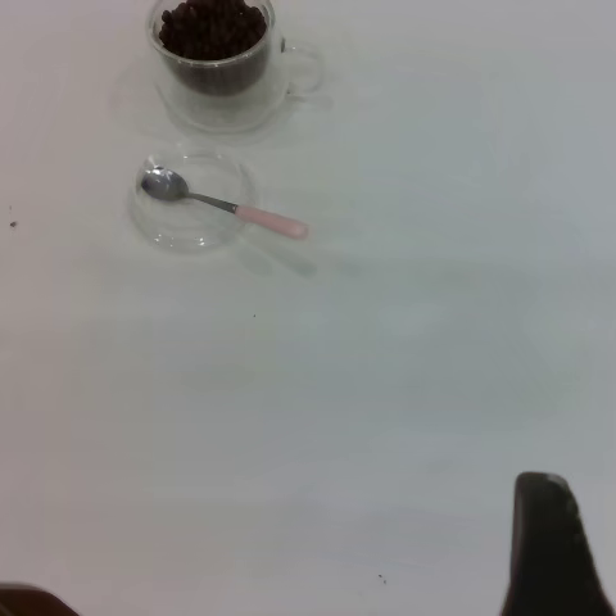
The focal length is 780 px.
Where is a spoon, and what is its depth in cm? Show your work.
Pixel: (161, 182)
Endpoints: (142, 177), (307, 232)
Span in the image = √((307 - 142)² + (232 - 177)²) = 174 px
Actual span ≈ 12.5 cm
Depth = focal length · actual span / span in the image = 780 · 12.5 / 174 = 56.0 cm
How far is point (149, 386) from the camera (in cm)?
49.0
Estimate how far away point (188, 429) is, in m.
0.478
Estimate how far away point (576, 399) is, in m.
0.496
